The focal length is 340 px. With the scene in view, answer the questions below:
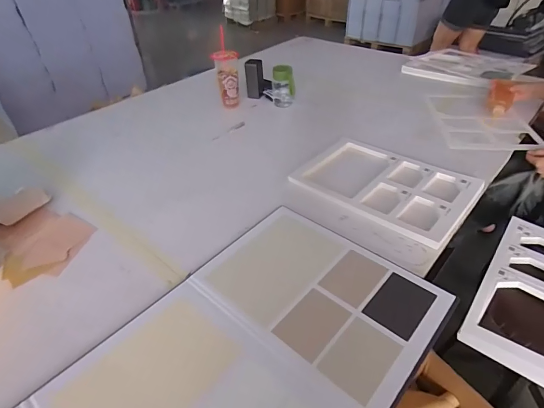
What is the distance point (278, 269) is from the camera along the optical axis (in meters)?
0.631

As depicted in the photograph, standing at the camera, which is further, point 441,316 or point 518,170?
point 518,170

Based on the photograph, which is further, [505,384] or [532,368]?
[505,384]

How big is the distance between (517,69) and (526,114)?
28.5 cm

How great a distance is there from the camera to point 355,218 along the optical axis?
0.751 metres

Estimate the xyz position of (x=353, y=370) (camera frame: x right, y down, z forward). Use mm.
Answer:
(115, 235, 488)

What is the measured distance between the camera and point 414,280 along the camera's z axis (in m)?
0.602

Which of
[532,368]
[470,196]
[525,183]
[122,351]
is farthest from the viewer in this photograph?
[525,183]

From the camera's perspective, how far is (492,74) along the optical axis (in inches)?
50.88

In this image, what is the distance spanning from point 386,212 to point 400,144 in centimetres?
30.4

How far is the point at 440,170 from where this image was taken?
84.7 cm

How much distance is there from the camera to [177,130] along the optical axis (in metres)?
1.029

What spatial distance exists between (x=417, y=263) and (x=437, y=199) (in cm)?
18.8

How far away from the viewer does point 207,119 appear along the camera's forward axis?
109.1 centimetres

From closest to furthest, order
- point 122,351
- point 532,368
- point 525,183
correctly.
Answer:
point 122,351
point 532,368
point 525,183

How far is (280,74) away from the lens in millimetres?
1153

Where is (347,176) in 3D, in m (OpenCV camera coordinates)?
(0.186, -0.067, 0.845)

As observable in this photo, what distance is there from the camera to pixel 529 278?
0.741m

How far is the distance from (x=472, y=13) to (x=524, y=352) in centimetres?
245.1

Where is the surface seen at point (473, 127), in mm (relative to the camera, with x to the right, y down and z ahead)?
(588, -223, 1005)

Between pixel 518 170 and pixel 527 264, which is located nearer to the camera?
pixel 527 264

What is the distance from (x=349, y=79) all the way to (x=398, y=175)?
1.892 ft

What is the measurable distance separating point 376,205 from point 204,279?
1.322 ft
